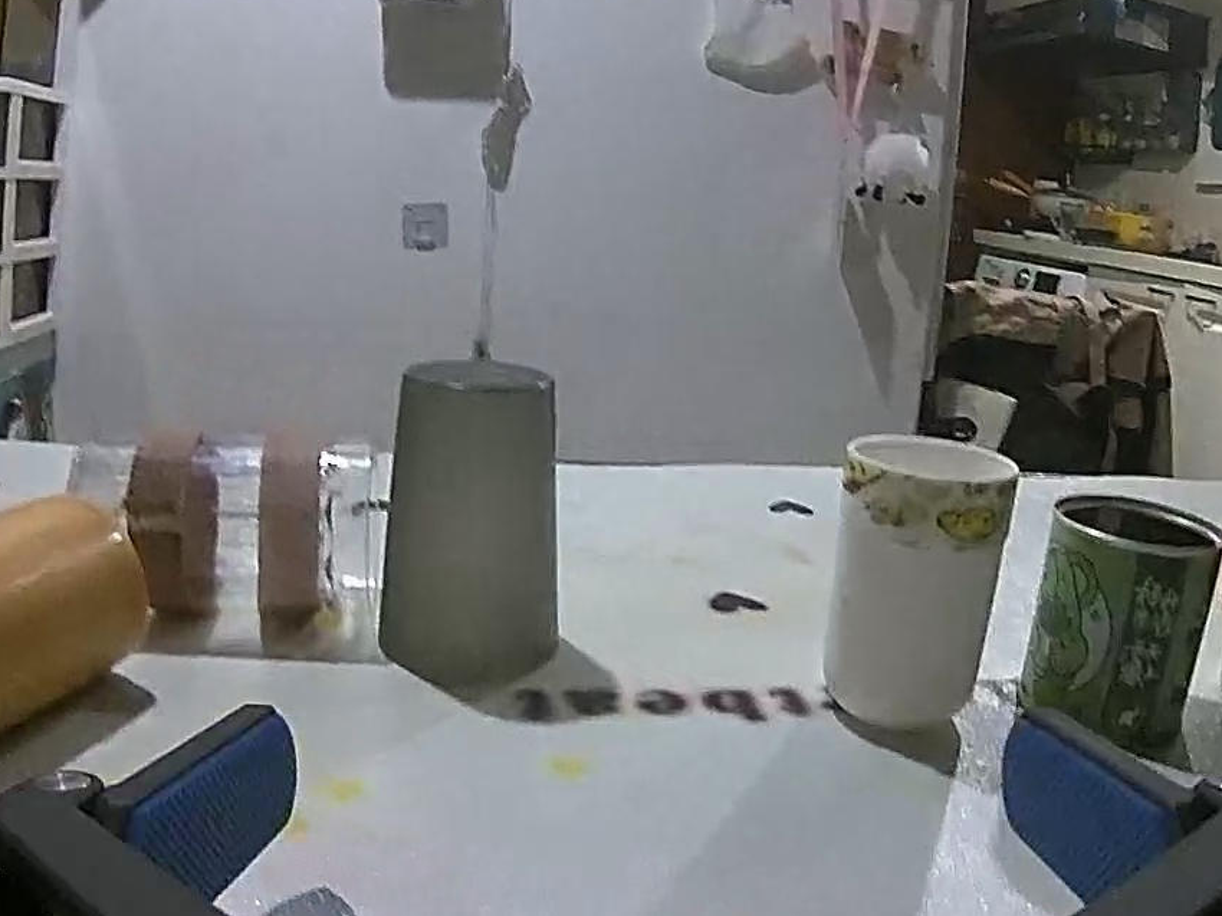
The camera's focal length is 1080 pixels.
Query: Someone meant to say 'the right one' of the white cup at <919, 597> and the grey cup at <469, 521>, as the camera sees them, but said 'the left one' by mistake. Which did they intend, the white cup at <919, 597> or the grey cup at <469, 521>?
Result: the white cup
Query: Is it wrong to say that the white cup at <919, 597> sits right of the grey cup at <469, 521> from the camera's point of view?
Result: no
